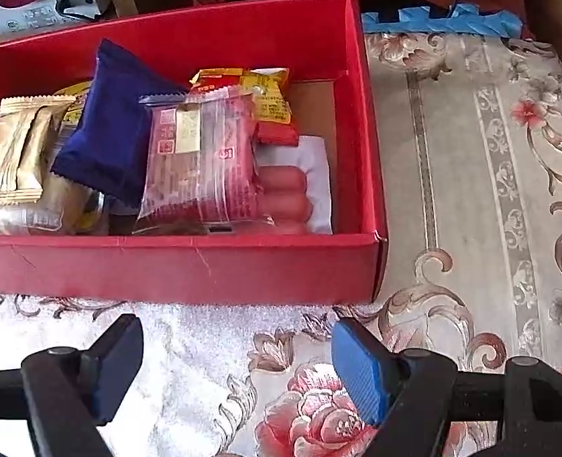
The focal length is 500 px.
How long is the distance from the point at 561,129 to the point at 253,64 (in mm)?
220

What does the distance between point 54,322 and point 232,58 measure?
216mm

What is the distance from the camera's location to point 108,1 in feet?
1.285

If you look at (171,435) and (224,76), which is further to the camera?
(224,76)

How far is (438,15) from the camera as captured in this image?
0.381 metres

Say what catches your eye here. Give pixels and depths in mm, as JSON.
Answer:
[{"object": "yellow-red pack", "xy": [259, 94], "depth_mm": 277}, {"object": "floral cloth", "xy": [500, 174], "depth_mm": 288}]

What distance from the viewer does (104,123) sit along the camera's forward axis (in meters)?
0.259

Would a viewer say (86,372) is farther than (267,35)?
No

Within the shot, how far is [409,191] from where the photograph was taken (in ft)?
0.958

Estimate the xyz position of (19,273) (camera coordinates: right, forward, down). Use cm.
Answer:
(-14.7, 25.4, 2.7)

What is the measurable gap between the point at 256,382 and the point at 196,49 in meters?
0.228

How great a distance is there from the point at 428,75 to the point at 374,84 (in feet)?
0.133

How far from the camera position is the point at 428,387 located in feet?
0.272

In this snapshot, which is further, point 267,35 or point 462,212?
point 267,35

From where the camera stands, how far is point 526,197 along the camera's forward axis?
0.910ft

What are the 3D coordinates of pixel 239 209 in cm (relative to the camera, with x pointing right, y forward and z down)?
(-2.1, 24.6, -0.9)

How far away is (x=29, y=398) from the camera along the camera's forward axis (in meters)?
0.072

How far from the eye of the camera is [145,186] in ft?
0.822
